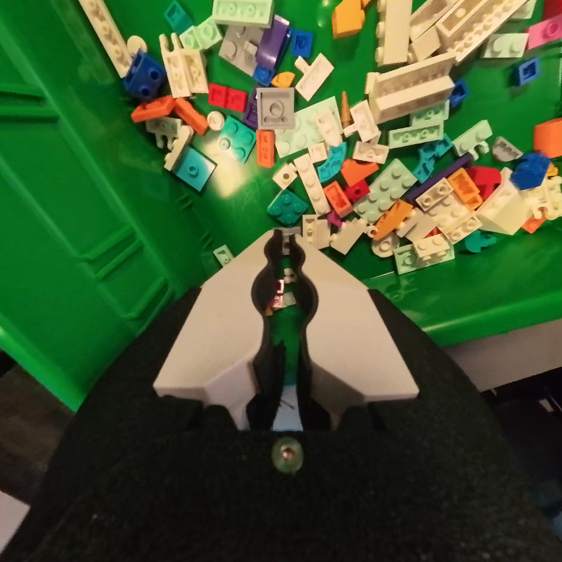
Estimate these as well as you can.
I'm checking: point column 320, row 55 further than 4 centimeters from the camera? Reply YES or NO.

YES

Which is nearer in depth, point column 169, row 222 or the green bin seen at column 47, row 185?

green bin seen at column 47, row 185

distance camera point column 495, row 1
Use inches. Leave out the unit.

3.8

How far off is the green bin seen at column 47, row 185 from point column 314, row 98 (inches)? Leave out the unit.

4.2

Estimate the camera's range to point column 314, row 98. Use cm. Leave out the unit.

11.9

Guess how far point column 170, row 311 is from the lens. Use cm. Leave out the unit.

8.7

